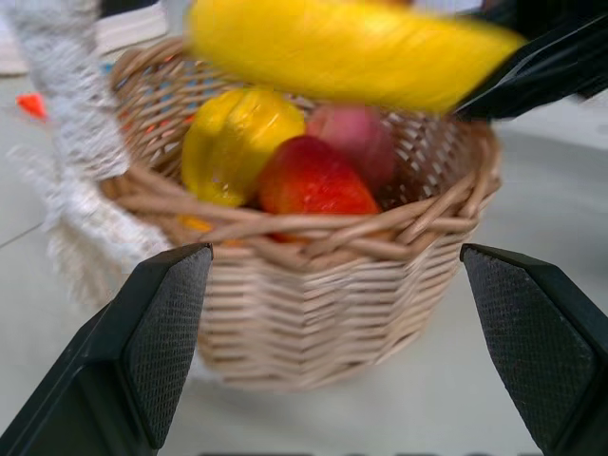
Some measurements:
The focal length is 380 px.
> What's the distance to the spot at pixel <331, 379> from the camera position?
Roughly 16.5 centimetres
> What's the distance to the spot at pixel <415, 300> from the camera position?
Roughly 15.5 centimetres
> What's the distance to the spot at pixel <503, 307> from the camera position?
Roughly 8.3 centimetres
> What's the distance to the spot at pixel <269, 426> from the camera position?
Roughly 16.1 centimetres
